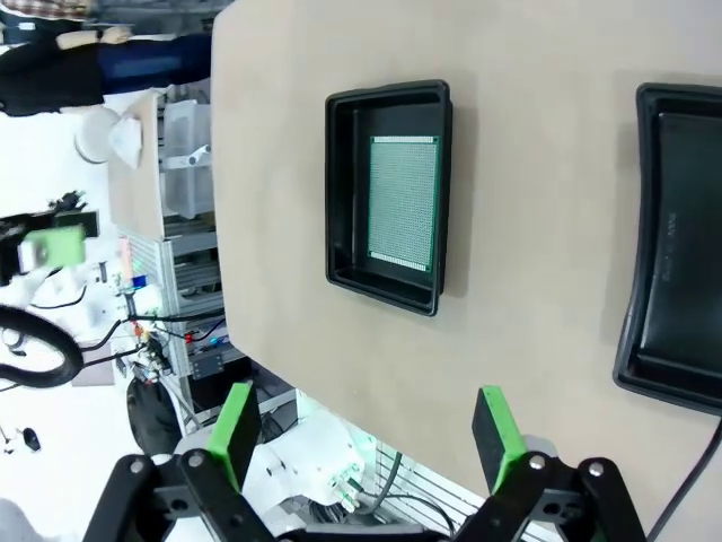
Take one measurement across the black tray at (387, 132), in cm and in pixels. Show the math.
Actual span: about 19.0 cm
Edge pixels: (389, 86), (389, 302)
Span in pixels = 302 - 86 = 216 px
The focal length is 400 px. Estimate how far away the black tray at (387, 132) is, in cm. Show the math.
Depth = focal length * actual span / span in pixels = 400 * 19.0 / 216 = 35.2 cm
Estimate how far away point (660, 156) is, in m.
0.197
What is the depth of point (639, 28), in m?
0.182
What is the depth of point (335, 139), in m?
0.375
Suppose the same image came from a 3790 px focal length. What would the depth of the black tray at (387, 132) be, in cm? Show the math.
Depth = focal length * actual span / span in pixels = 3790 * 19.0 / 216 = 333.4 cm
